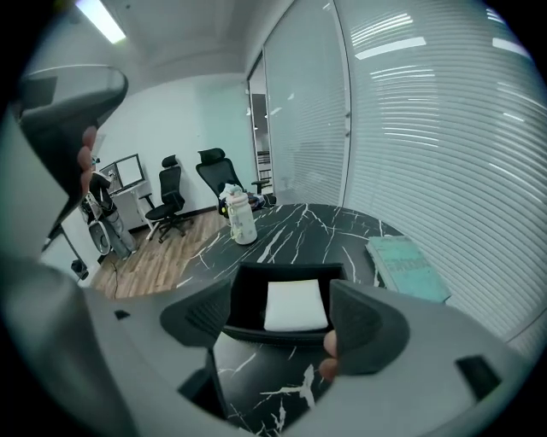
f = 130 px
Operator: Say whether the spot at column 196, row 156 is located less than 80 cm from the camera that shot this.
Robot: no
Operator: I need to know which of the bottle and the spot at column 238, row 170 is farther from the camera. Answer null if you can't see it.
Robot: the spot at column 238, row 170
Operator: dist the spot at column 242, row 212 to the spot at column 332, row 262? (Unit: centimetres)
Robot: roughly 29.6 cm
